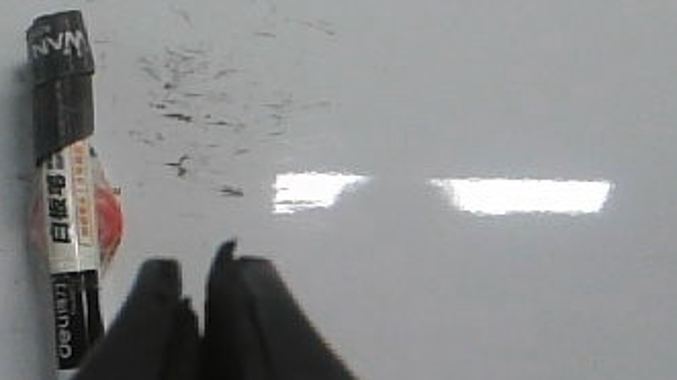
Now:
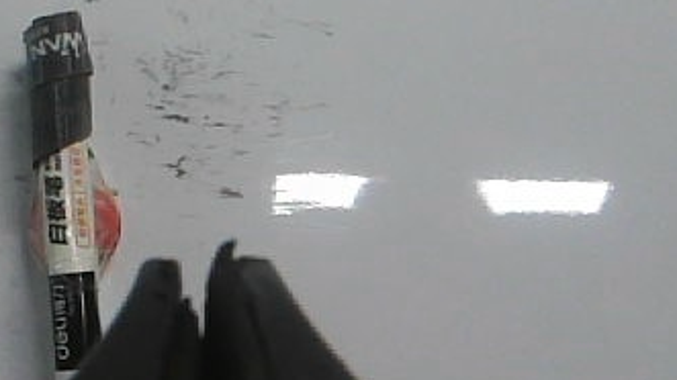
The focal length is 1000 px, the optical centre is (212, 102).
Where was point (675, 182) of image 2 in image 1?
[676, 182]
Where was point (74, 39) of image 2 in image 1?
[76, 38]
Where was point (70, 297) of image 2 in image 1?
[72, 295]
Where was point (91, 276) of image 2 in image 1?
[93, 275]
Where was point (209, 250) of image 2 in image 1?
[210, 249]
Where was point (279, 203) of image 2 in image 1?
[280, 202]
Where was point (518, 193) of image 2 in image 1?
[519, 192]
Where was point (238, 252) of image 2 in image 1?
[238, 252]
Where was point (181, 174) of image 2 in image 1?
[182, 173]
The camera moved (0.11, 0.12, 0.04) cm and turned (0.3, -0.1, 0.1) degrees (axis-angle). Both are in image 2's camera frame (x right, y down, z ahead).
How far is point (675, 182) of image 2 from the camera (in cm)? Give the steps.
In image 1: (676, 182)
Lens distortion: small
With the camera's turn undone = (676, 182) rotated by (-0.3, 0.1, -0.1) degrees = (678, 187)
Shift in y = 187 - 182 = 5 px, too small to triangulate
Estimated depth: about 33.4 cm
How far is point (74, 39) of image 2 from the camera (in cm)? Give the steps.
In image 1: (76, 38)
Lens distortion: small
With the camera's turn undone = (76, 38) rotated by (-0.3, 0.1, -0.1) degrees = (78, 44)
Shift in y = 44 - 39 = 5 px, too small to triangulate
Estimated depth: about 31.3 cm
